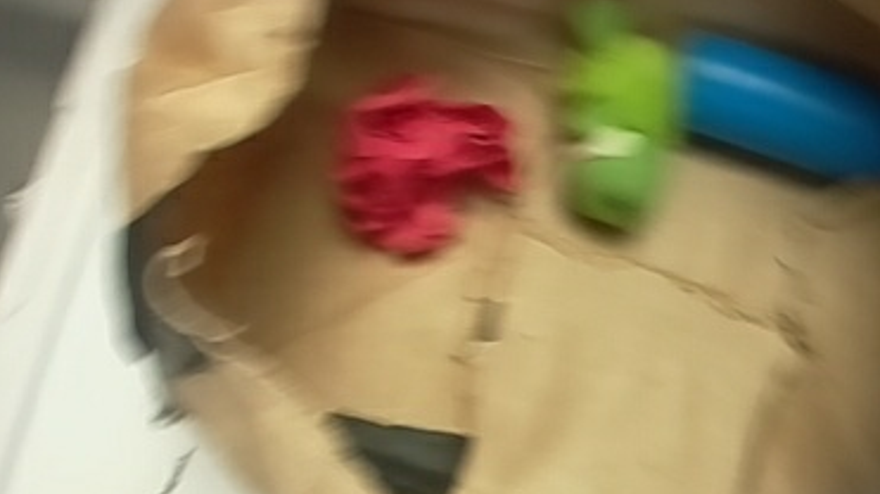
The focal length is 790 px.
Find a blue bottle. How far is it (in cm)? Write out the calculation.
Position in the image: (757, 100)
Opposite edges: (824, 177), (855, 82)
Span in pixels = sqrt((855 - 824)^2 + (177 - 82)^2) = 100 px
Physical span: about 3.3 cm
Depth = focal length * physical span / span in pixels = 790 * 3.3 / 100 = 26.1 cm
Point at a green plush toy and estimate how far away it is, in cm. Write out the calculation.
Position in the image: (622, 74)
Opposite edges: (622, 5), (622, 229)
Span in pixels = 229 - 5 = 224 px
Physical span: about 7.6 cm
Depth = focal length * physical span / span in pixels = 790 * 7.6 / 224 = 26.8 cm
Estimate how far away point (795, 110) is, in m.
0.258
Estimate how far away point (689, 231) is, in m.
0.274
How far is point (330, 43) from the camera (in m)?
0.282
